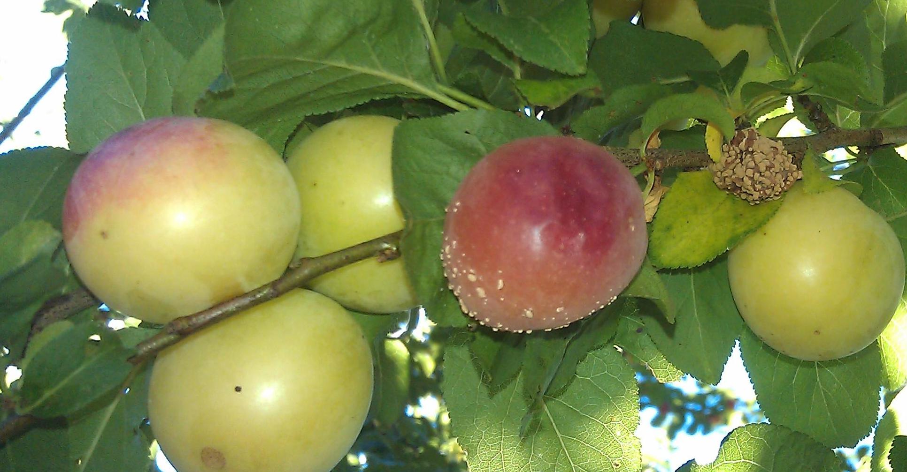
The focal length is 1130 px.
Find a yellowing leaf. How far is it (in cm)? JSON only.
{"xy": [701, 222], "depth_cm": 22.3}
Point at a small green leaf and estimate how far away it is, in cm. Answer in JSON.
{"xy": [438, 183], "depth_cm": 21.0}
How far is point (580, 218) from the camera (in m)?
0.187
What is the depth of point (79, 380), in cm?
20.2
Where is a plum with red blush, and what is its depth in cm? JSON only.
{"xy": [542, 234], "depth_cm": 18.5}
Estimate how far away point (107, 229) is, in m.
0.198
